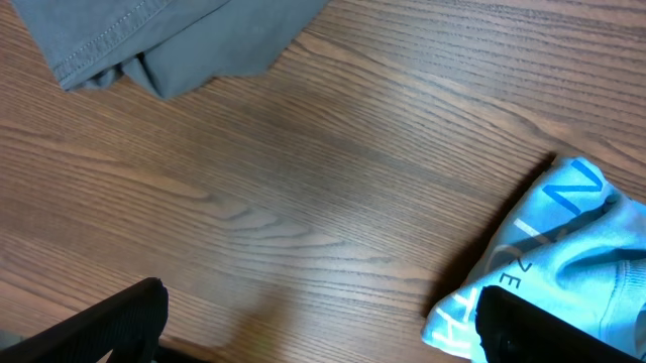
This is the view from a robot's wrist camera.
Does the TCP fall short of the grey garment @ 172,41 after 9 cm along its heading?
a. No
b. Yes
b. Yes
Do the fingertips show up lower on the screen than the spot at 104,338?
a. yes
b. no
b. no
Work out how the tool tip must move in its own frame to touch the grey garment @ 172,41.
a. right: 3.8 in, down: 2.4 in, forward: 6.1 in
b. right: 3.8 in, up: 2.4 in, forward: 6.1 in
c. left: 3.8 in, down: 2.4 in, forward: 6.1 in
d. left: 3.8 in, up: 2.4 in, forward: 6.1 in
d. left: 3.8 in, up: 2.4 in, forward: 6.1 in
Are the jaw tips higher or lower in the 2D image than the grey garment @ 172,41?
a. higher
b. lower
b. lower
